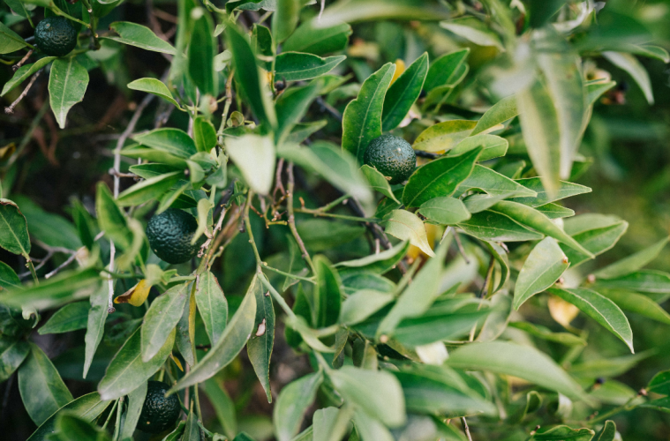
### Please tell me the depth of the narrow pointed leaf at pixel (598, 311) as seen from the camera. (Unit: m)
0.362

### Q: distance between the dark green leaf at pixel (515, 364) and the green unripe fruit at pixel (173, 235), in m?
0.222

### Compute the norm of the vector from the narrow pointed leaf at pixel (598, 311) to the small green fruit at pixel (391, 158). (Unit: m)
0.201

